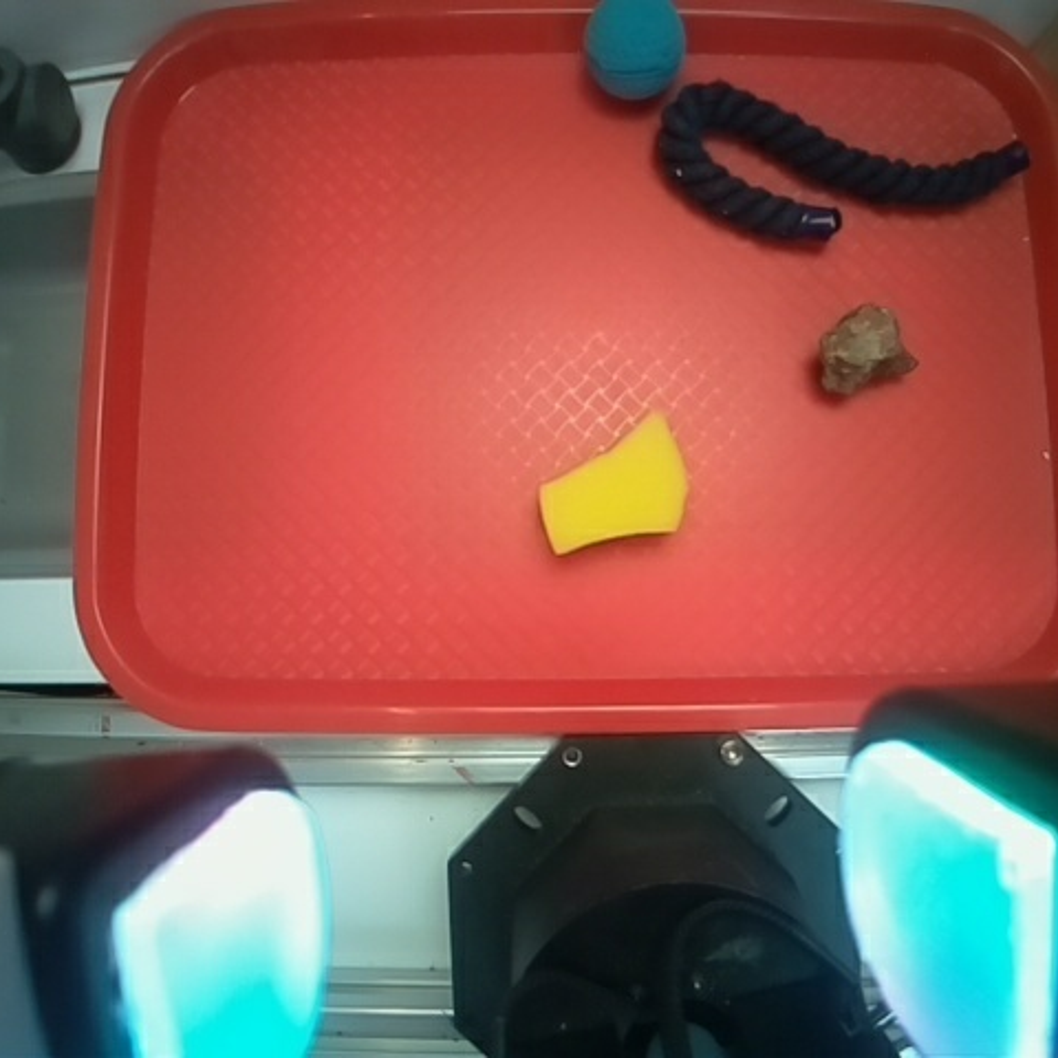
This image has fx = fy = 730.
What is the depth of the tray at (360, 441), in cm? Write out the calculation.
Physical size ≈ 26.6 cm
Edges: (597, 93), (597, 730)
Size in the image = 730 - 93 = 637 px
Depth = focal length · physical size / size in the image = 730 · 26.6 / 637 = 30.5 cm
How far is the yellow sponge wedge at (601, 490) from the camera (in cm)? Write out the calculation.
Physical size ≈ 5.5 cm
Edges: (540, 509), (684, 466)
Size in the image = √((684 - 540)² + (509 - 466)²) = 150 px
Depth = focal length · physical size / size in the image = 730 · 5.5 / 150 = 26.8 cm
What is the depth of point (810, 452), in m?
0.297
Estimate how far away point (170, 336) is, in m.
0.298
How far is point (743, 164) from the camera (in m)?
0.305
